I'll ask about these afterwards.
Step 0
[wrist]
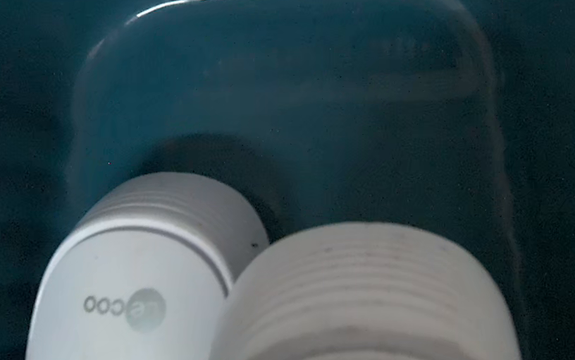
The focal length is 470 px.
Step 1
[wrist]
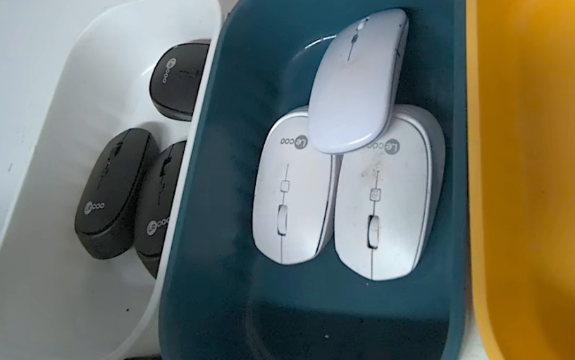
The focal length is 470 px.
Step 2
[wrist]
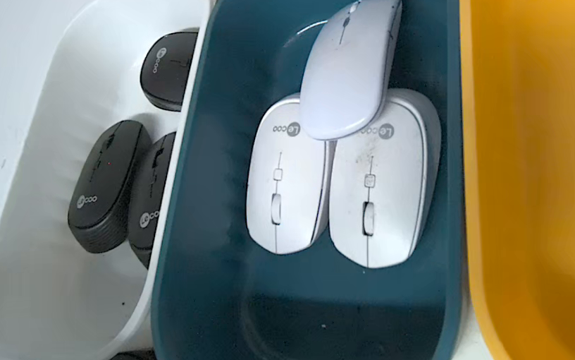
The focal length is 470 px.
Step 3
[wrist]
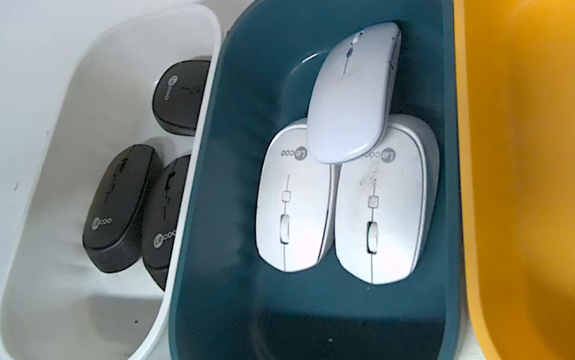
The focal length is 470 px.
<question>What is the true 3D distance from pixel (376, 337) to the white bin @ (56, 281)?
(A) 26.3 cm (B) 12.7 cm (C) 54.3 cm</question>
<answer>(A)</answer>
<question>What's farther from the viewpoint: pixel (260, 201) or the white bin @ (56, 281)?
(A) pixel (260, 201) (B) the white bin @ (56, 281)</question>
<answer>(B)</answer>
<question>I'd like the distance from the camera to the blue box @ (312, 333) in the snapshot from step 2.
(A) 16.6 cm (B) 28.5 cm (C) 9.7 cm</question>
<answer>(B)</answer>
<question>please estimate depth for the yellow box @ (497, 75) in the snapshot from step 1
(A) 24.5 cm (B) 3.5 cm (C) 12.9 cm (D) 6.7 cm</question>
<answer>(A)</answer>
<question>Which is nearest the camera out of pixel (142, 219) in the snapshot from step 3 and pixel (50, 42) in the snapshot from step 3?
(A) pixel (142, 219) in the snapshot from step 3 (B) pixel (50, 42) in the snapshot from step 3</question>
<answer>(A)</answer>
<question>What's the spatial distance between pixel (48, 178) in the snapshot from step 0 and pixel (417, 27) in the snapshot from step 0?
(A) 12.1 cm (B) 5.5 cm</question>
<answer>(A)</answer>
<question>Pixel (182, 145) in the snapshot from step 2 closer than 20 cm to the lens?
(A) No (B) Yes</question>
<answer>(A)</answer>
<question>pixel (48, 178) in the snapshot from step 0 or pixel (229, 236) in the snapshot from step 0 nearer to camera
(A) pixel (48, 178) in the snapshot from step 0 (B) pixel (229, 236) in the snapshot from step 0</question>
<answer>(B)</answer>
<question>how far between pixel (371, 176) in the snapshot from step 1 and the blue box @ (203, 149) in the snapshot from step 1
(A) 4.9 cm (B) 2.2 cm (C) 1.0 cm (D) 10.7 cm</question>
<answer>(D)</answer>
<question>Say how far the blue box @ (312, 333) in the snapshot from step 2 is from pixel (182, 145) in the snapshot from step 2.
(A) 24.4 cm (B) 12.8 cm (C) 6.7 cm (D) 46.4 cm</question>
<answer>(B)</answer>
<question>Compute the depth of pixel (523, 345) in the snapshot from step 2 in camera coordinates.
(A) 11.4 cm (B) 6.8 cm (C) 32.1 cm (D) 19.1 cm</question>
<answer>(D)</answer>
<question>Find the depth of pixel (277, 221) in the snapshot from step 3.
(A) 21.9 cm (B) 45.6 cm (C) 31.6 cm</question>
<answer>(C)</answer>
